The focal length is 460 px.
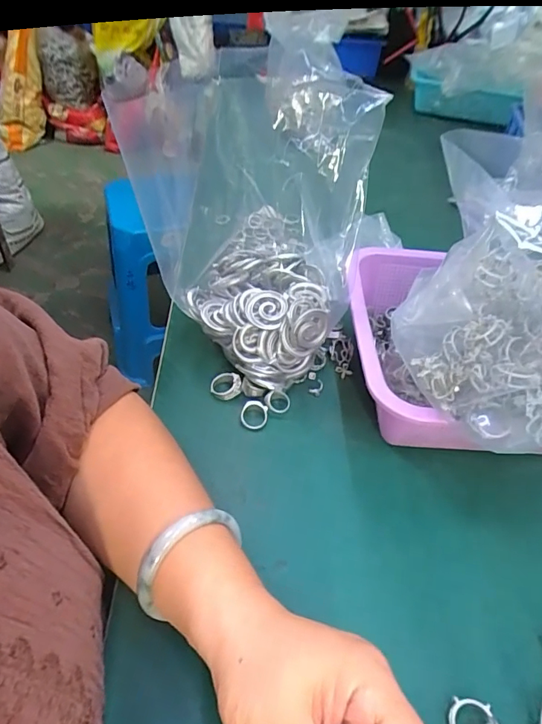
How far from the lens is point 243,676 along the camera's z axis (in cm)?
19.8

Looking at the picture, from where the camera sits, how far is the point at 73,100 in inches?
86.45

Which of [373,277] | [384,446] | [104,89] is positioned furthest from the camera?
[104,89]

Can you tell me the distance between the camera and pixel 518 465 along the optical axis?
0.394 meters

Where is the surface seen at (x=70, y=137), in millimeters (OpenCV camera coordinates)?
(-1001, -1122, 2284)

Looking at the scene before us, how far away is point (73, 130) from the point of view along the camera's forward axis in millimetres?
2270

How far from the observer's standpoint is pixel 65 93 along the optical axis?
85.62 inches

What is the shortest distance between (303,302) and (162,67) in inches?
76.56

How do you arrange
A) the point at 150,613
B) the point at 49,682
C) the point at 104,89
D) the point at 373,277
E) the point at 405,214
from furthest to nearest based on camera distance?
1. the point at 104,89
2. the point at 405,214
3. the point at 373,277
4. the point at 150,613
5. the point at 49,682

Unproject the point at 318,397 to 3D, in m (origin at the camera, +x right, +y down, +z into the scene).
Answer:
(0.045, 0.033, 0.432)

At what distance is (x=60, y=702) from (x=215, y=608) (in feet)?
0.234

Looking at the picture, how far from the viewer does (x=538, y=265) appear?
306mm

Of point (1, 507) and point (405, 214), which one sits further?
point (405, 214)

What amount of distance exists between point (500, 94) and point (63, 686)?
1170mm

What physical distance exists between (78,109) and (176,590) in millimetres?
2530

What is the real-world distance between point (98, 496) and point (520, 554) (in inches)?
12.10

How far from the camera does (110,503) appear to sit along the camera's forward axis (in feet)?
0.912

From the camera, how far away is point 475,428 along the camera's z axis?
0.309 meters

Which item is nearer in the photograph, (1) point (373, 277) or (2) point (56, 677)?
(2) point (56, 677)

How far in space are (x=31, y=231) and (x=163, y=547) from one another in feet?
5.803

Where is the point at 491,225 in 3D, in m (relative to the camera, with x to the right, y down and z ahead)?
(0.143, -0.089, 0.296)

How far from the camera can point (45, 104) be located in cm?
221.8

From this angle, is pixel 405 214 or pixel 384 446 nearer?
pixel 384 446
